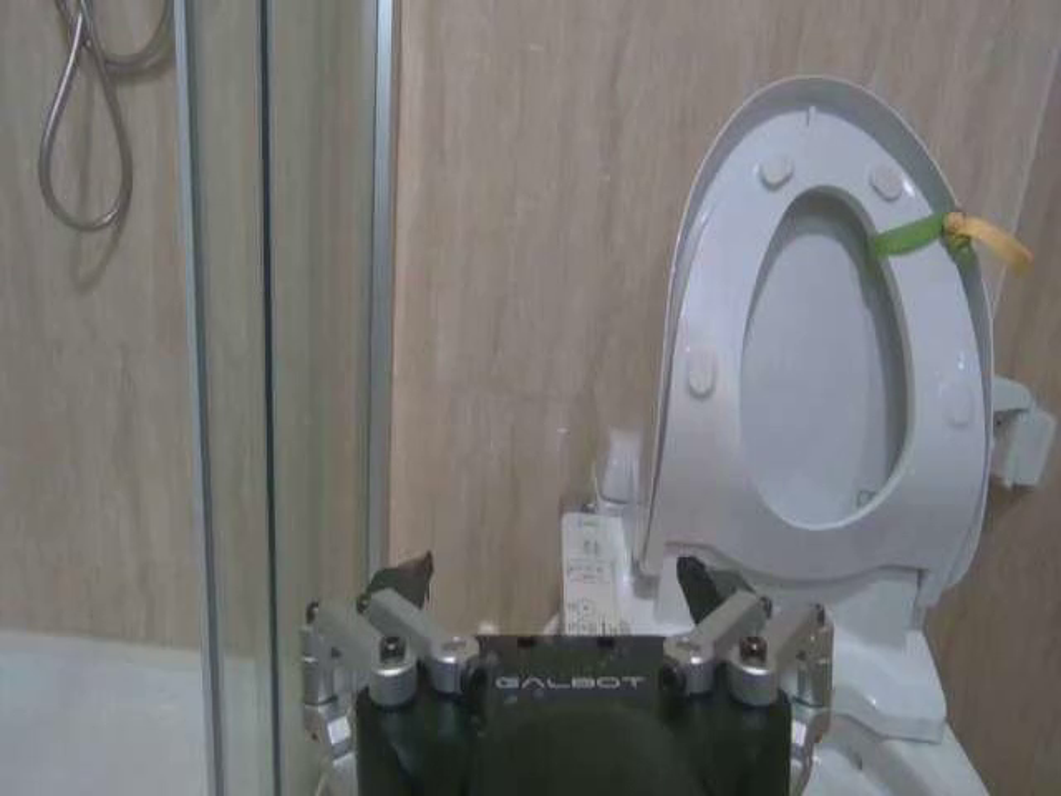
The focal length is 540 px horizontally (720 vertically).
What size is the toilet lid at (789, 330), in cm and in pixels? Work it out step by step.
True size ≈ 37.6 cm
Edge pixels: (668, 317), (991, 352)
Size in pixels = √((991 − 668)² + (352 − 317)²) = 325 px
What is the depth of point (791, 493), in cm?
70.6
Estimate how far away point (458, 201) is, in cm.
92.9
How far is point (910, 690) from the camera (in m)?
0.666
